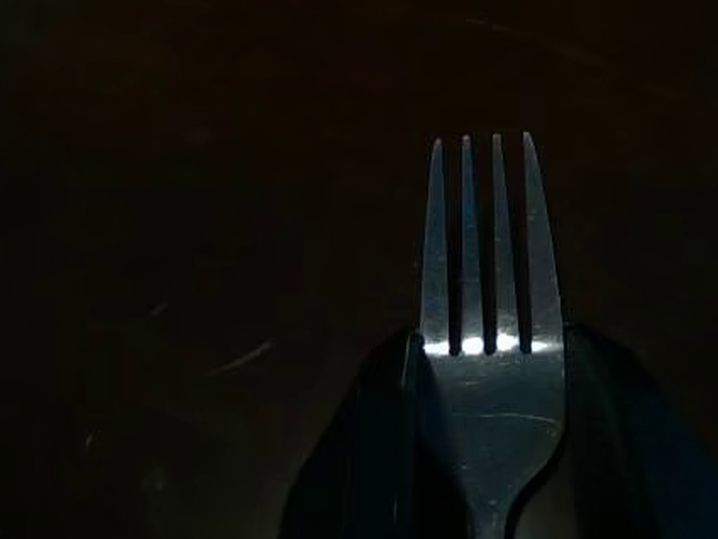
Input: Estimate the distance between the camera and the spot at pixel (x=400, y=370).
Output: 9 cm
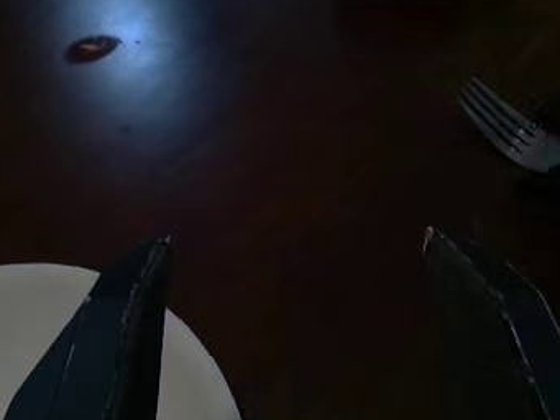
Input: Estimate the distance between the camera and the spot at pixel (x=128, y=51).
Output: 35 cm
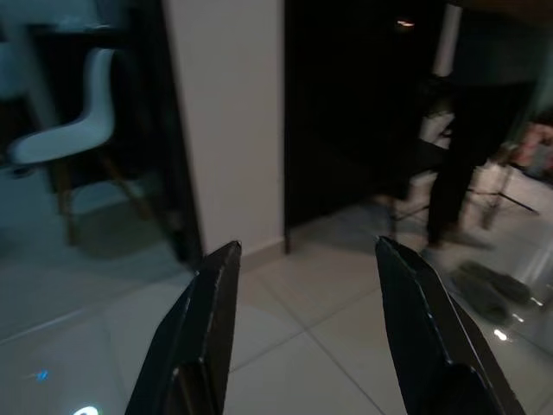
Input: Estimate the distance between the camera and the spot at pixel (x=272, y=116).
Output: 103 cm
